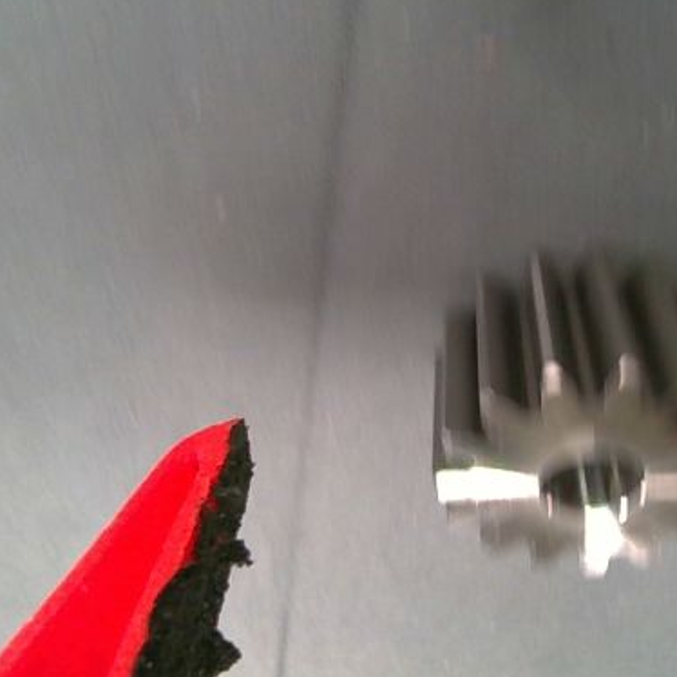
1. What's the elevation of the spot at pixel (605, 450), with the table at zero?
31 mm.
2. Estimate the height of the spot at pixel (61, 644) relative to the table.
73 mm.
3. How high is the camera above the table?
102 mm.
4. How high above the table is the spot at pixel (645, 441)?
31 mm.
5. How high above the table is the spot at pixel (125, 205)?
0 mm.
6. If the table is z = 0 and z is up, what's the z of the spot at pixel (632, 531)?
35 mm.
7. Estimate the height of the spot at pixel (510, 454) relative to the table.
31 mm.
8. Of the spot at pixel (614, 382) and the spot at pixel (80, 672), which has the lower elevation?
The spot at pixel (614, 382).
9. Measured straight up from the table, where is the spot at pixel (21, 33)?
0 mm.
